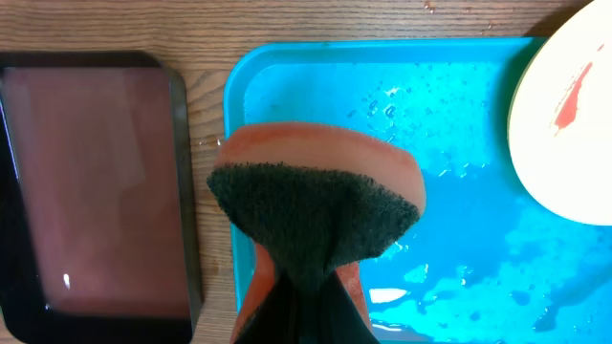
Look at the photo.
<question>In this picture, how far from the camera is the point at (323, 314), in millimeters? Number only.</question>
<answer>71</answer>
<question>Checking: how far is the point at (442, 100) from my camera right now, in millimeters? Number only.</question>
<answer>265</answer>
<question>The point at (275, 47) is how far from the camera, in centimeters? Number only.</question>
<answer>25.3</answer>
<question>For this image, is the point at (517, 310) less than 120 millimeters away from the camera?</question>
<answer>no</answer>
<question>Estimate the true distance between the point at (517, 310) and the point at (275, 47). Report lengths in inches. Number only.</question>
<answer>13.3</answer>
